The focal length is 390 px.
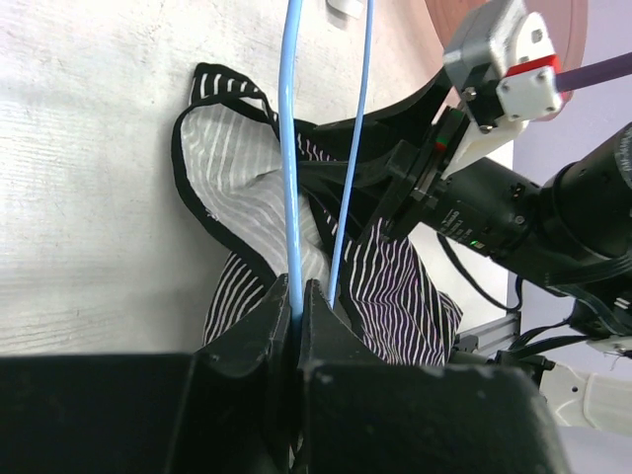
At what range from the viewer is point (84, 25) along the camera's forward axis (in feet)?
0.780

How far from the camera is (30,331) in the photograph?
0.226 meters

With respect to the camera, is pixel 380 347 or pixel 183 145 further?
pixel 380 347

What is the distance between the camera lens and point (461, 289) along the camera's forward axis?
2.026 ft

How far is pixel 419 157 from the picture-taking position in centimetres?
21.1

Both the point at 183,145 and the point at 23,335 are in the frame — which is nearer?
the point at 23,335

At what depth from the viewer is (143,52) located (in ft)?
0.863

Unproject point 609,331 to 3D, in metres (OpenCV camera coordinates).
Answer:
(0.184, 0.056, 0.239)

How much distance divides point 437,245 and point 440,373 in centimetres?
55.0

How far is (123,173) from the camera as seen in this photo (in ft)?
0.847

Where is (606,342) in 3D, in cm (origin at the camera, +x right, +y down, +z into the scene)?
(18.8, 6.5, 24.6)

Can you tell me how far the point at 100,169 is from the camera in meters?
0.248

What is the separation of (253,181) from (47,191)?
0.141m

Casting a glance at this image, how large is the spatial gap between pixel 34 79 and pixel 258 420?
257 millimetres

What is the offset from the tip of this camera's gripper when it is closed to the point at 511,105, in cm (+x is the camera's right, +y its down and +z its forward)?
(9.0, -7.6, 1.7)

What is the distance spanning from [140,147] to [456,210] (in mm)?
213

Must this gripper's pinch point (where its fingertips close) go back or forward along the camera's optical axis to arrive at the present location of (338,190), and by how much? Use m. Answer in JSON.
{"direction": "forward", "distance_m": 0.135}

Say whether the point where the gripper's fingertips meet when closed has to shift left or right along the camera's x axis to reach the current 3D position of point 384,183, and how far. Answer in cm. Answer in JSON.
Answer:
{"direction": "right", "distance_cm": 4.8}

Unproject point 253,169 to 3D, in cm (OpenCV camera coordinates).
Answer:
(-5.0, -5.9, 31.8)

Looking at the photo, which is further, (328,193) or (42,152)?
(328,193)

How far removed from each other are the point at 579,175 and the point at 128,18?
0.288 meters

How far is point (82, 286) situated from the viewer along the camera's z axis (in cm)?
24.4

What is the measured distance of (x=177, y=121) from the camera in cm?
27.7

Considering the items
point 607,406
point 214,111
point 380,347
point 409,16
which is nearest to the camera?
point 214,111

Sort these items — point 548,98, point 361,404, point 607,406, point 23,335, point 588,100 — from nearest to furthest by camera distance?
1. point 361,404
2. point 548,98
3. point 23,335
4. point 607,406
5. point 588,100

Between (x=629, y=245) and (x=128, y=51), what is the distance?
31.6cm

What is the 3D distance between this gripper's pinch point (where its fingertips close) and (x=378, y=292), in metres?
0.257
